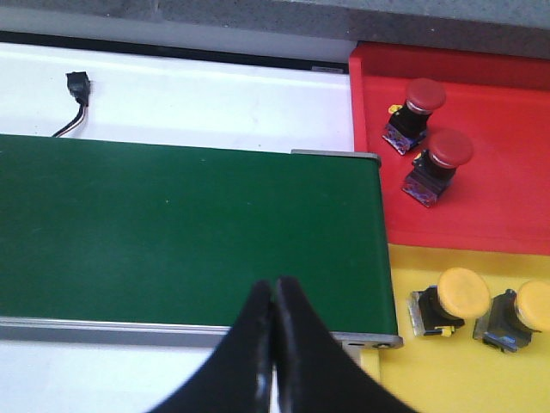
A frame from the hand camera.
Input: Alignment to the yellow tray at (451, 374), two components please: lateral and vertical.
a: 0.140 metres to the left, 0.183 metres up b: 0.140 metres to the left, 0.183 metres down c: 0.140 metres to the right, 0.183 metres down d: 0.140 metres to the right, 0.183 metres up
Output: c
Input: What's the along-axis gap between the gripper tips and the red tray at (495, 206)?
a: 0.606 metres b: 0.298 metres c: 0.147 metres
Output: b
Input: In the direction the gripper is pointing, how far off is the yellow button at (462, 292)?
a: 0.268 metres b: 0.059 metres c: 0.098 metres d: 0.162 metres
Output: d
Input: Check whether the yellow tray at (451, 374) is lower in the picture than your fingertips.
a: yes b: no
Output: a
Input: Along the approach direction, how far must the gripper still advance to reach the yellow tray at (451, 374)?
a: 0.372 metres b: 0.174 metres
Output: b
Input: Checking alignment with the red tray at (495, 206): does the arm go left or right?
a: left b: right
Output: b
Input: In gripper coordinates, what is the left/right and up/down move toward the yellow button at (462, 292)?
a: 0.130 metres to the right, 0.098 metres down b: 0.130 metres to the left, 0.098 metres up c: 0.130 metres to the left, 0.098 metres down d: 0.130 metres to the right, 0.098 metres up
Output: a
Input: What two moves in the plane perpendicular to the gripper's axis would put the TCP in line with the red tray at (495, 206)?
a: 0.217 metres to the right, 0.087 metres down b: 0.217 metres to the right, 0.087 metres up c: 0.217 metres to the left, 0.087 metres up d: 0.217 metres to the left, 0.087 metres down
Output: a
